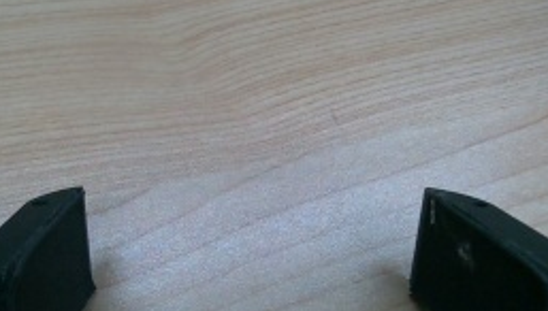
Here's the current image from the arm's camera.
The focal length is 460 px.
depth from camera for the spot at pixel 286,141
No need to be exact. 5 inches
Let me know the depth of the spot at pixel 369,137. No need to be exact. 5 inches
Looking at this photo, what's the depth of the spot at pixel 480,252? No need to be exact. 3 inches
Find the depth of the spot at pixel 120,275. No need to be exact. 4 inches
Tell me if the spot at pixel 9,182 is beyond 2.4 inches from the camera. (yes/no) Yes
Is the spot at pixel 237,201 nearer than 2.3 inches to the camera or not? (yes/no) No
